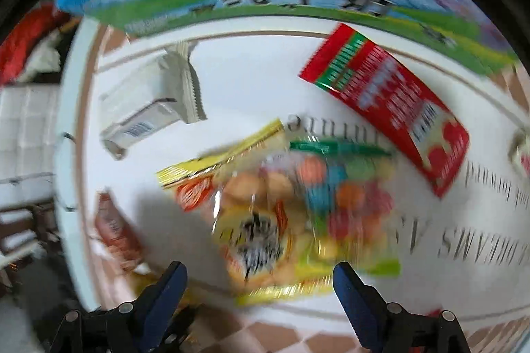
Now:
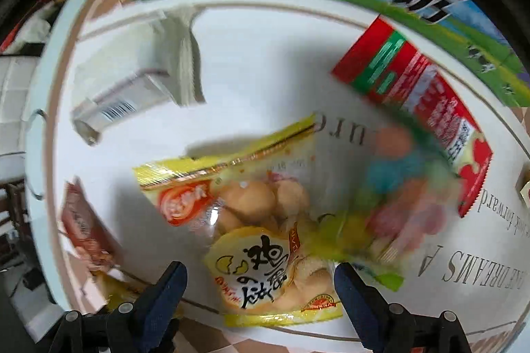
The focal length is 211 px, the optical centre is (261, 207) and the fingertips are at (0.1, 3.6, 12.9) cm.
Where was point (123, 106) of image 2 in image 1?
[143, 127]
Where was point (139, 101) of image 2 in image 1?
[155, 123]
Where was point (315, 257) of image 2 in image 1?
[306, 236]
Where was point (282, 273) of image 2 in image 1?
[275, 245]
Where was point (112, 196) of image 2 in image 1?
[140, 199]
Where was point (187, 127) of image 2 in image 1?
[194, 139]
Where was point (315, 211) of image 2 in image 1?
[299, 192]
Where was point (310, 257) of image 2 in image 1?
[302, 236]
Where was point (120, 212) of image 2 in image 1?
[146, 212]
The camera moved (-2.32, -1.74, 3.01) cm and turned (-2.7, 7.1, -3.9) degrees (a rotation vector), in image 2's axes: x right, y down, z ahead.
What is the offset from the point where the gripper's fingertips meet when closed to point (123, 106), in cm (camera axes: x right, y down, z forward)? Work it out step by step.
Match in image 1: (143, 127)
Lens distortion: too large to triangulate
Estimated depth ≈ 11.6 cm
Right of the camera ≈ -10.0 cm
Down from the camera ≈ -7.4 cm
Offset = (right, down, depth) − fingertips = (-10.0, -7.4, 11.6) − (0.1, 3.6, 12.9) = (-10.1, -11.0, -1.3) cm
If I closed now, would that point be between the fingertips? no
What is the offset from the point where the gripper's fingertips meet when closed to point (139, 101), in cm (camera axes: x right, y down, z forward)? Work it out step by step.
Match in image 1: (155, 123)
Lens distortion: too large to triangulate
Estimated depth ≈ 11.7 cm
Right of the camera ≈ -8.6 cm
Down from the camera ≈ -7.5 cm
Offset = (right, down, depth) − fingertips = (-8.6, -7.5, 11.7) − (0.1, 3.6, 12.9) = (-8.7, -11.1, -1.2) cm
If I closed now, would that point be between the fingertips? no
